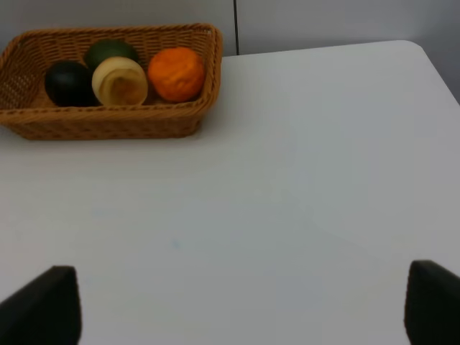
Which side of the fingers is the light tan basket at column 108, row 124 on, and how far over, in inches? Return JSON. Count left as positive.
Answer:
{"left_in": 5.8}
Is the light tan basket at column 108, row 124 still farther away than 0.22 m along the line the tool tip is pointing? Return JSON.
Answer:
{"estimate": true}
